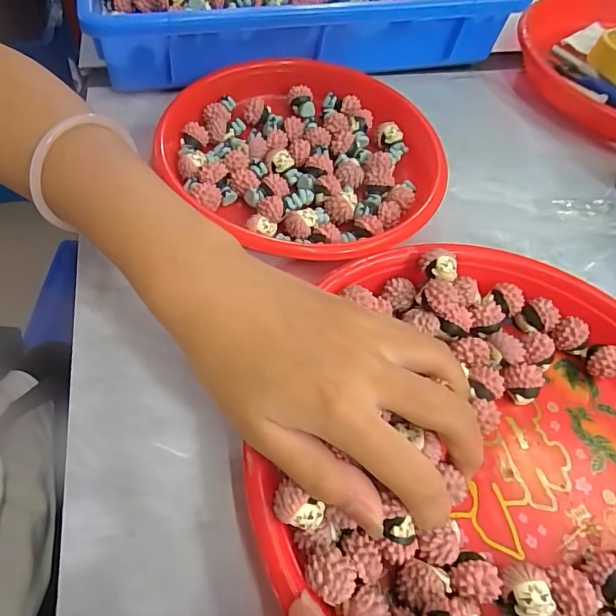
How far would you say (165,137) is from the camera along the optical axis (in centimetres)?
31.8

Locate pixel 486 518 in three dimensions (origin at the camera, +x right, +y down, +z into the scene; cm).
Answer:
(8.2, 9.9, 22.8)

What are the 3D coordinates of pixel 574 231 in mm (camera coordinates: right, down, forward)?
(185, -55, 344)

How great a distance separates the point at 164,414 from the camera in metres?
0.230

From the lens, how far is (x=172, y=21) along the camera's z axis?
0.996 ft

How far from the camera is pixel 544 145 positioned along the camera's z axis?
400 mm

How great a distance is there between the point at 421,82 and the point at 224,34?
0.196m

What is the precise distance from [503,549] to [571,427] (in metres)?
0.081

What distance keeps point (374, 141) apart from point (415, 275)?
0.134m

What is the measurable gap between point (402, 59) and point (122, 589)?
449 mm

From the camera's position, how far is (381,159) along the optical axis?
326 mm

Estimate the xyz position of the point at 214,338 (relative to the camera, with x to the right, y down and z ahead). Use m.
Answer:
(-0.039, 0.012, 0.179)

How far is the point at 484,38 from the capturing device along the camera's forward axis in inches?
16.61

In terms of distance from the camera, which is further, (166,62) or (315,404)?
(166,62)

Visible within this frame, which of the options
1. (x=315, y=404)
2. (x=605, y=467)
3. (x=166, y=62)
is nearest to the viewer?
(x=315, y=404)

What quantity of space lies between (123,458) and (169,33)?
0.951 feet

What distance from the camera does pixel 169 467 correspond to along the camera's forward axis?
0.705ft

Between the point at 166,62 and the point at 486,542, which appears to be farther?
the point at 166,62

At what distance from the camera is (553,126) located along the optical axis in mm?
419

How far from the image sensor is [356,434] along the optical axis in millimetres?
169

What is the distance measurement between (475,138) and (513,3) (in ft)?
0.372

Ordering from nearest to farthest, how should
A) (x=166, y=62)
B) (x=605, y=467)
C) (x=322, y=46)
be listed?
(x=605, y=467), (x=166, y=62), (x=322, y=46)

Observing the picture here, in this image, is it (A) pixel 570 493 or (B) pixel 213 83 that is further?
(B) pixel 213 83
